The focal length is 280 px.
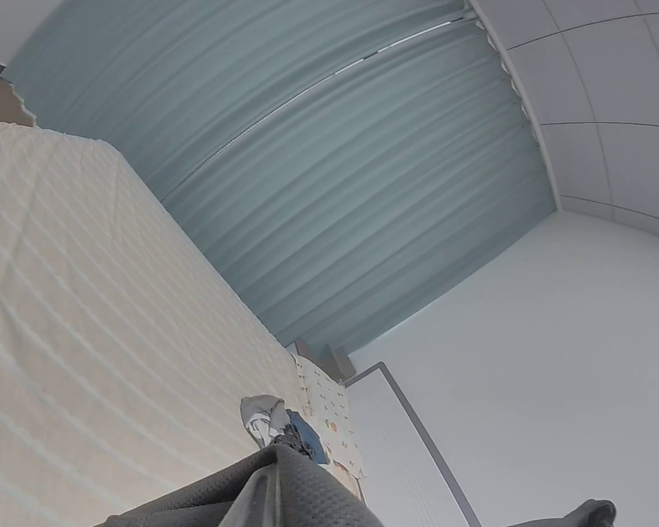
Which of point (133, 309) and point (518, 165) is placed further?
point (518, 165)

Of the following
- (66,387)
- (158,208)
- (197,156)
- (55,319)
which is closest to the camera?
(66,387)

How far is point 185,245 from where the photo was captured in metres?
1.26

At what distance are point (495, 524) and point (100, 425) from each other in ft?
4.37

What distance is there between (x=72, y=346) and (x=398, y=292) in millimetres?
2011

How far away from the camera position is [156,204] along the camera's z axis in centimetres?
124.0

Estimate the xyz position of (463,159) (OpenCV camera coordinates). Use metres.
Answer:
(0.953, -0.760, 1.969)

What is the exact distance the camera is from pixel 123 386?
1.411 feet

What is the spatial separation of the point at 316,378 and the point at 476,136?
6.506ft

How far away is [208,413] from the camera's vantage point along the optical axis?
2.032ft

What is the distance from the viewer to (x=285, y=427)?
0.79m

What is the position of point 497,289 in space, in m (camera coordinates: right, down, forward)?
(1.204, 0.140, 1.917)

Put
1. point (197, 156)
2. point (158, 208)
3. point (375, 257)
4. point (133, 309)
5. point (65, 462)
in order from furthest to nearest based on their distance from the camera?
point (375, 257) → point (197, 156) → point (158, 208) → point (133, 309) → point (65, 462)

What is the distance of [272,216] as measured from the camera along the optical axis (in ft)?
5.86

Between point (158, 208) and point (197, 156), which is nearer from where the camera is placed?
point (158, 208)

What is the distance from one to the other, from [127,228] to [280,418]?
2.714 ft

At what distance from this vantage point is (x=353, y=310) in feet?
6.84

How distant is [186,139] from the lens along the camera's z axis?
1.55 meters

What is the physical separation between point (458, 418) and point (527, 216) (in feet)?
5.97

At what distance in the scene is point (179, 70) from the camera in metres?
1.43

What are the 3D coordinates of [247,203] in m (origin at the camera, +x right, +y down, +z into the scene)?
(-0.496, -0.384, 1.726)

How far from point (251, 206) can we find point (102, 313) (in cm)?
131.8
